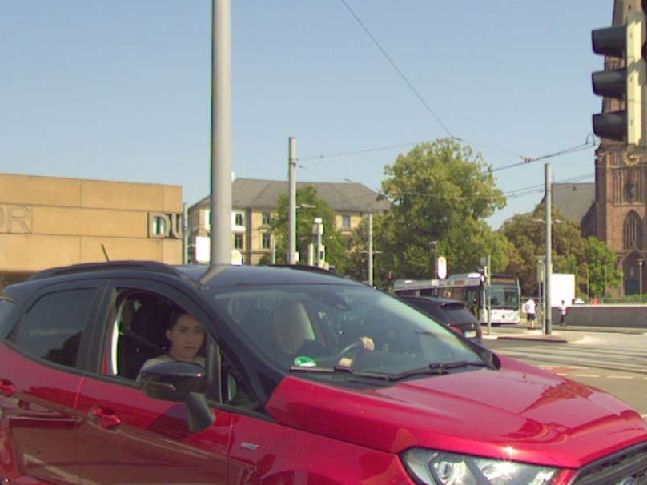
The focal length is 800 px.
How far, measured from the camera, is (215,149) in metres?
10.00

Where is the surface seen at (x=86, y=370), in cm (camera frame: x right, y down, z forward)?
(-122, 65, 436)

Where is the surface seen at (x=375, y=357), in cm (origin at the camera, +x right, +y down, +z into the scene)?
(29, 60, 430)

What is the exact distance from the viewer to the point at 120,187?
44.0 metres

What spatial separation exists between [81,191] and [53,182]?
1386mm

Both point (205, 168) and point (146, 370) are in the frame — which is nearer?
point (146, 370)

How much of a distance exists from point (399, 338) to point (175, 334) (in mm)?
1556

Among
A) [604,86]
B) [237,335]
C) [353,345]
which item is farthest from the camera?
[604,86]

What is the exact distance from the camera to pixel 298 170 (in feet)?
96.0

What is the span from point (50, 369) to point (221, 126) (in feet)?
20.4

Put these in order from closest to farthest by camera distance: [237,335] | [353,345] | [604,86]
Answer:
[353,345], [237,335], [604,86]

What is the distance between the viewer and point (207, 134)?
10.2 metres

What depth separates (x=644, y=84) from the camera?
482cm

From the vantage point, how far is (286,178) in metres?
31.0

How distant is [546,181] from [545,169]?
509mm

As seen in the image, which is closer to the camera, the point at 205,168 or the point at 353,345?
the point at 353,345

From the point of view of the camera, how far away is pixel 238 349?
466cm

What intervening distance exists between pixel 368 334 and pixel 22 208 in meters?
40.8

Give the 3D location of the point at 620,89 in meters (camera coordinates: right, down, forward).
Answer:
(1.89, -0.95, 4.94)

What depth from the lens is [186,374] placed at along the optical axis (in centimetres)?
472

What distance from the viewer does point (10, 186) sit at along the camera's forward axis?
1663 inches

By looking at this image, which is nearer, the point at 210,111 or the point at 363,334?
the point at 363,334

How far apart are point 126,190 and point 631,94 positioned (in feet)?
135
